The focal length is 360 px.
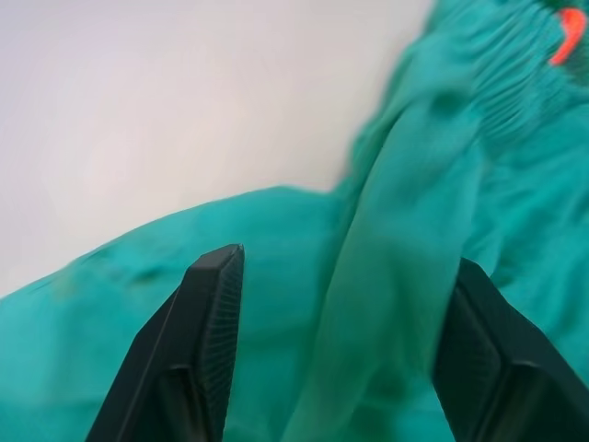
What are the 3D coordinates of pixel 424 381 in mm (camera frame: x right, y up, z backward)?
(30, -36, -83)

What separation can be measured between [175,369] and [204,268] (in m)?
0.024

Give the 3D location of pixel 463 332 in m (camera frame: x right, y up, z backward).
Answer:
(0.032, -0.021, -0.069)

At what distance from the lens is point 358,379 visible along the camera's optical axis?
0.087 meters

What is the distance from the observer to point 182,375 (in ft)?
0.203

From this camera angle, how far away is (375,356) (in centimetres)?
8.4

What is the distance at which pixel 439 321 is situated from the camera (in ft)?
0.248

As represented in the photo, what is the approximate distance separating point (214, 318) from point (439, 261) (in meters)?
0.050

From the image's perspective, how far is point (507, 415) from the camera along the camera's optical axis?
0.204 feet

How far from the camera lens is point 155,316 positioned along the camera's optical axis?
0.230ft

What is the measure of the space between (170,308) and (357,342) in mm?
44

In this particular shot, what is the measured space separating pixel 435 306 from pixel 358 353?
0.073 feet

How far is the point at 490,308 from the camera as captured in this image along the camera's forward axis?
67 mm

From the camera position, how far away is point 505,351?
0.061 meters

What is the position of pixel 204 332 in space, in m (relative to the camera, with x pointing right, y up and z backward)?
(-0.017, -0.020, -0.067)

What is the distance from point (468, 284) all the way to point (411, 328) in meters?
0.016

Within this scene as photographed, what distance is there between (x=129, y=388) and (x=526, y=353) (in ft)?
0.220

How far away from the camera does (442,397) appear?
0.243 ft
